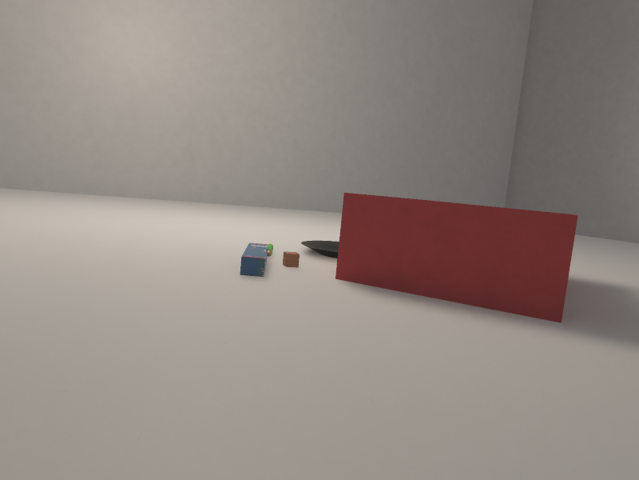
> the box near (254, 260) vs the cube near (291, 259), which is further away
cube
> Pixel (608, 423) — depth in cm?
39.9
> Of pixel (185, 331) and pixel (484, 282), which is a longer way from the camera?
pixel (484, 282)
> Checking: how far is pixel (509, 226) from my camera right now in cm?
77.5
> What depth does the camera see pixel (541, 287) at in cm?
75.6
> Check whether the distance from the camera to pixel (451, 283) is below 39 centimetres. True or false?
False.
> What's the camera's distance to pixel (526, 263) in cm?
76.5
